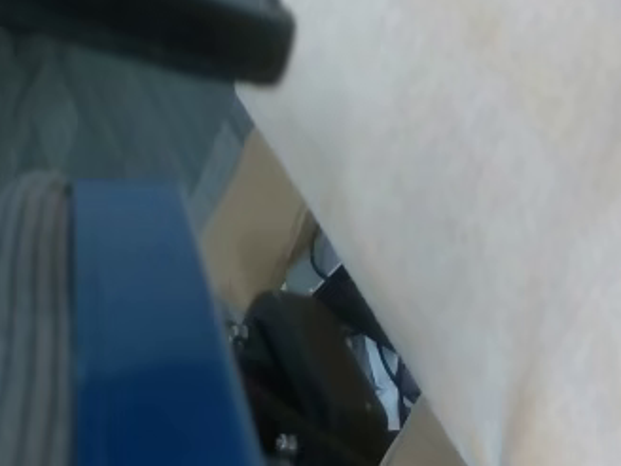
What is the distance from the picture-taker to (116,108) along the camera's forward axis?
7.517 feet

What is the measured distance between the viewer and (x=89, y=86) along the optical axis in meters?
2.451

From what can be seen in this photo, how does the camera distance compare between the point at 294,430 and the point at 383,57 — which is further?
the point at 383,57

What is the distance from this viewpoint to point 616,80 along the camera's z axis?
39.2cm

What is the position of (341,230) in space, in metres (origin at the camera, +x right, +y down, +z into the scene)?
(0.014, -0.001, 0.519)

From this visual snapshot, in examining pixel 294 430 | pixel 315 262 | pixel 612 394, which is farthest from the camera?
pixel 315 262

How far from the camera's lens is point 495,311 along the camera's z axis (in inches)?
16.72

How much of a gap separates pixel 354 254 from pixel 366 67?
0.084 metres

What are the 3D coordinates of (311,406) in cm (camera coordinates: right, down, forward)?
(0.0, 6.6, 43.8)

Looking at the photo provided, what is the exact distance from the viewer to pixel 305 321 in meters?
0.473

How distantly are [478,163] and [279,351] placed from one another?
0.353 feet

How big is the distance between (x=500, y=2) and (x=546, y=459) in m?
0.173

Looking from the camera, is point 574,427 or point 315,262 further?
point 315,262

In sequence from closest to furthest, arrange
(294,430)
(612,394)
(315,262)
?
(612,394), (294,430), (315,262)

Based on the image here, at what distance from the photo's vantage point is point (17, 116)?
2904mm

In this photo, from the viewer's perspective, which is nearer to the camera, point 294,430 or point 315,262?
point 294,430

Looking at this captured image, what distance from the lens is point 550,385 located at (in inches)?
15.57

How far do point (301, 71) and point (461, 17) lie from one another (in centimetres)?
11.9

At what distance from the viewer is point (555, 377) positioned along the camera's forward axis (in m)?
0.393

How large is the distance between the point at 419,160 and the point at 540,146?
70 millimetres

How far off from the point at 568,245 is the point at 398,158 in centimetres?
11.0

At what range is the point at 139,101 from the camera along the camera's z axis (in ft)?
7.200

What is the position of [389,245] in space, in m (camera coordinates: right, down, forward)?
(0.033, 0.005, 0.486)
